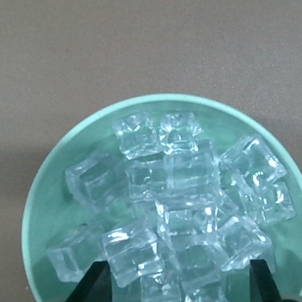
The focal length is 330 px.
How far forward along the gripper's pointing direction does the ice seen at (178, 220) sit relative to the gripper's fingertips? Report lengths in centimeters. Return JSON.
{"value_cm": 0.9}

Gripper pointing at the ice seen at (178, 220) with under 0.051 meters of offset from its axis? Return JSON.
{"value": true}

